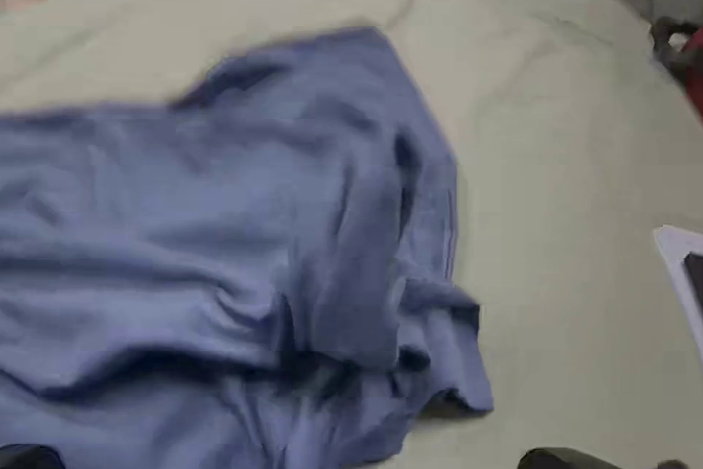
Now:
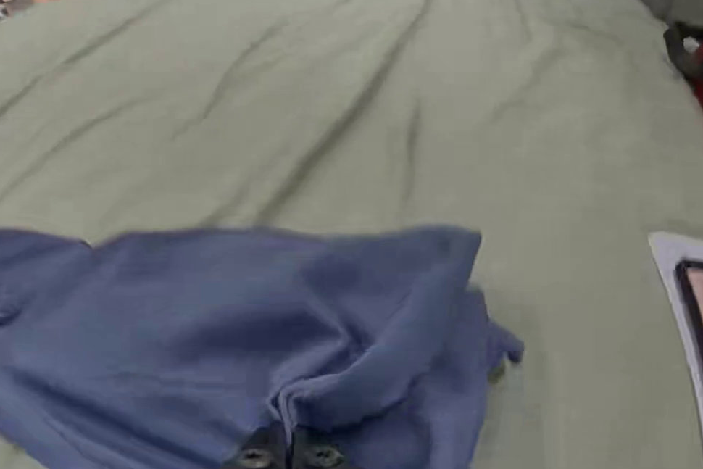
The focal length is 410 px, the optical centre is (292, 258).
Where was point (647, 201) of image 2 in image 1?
[646, 195]
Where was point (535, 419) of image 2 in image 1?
[552, 428]
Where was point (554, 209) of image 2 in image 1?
[555, 204]
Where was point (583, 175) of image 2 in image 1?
[581, 169]
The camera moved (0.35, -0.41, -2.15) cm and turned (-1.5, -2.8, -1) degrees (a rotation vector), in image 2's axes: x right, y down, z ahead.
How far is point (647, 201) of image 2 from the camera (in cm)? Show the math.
In image 1: (646, 195)
Lens distortion: too large to triangulate
Depth ≈ 23.6 cm
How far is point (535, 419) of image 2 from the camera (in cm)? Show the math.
In image 1: (552, 428)
Lens distortion: too large to triangulate
Depth ≈ 16.5 cm
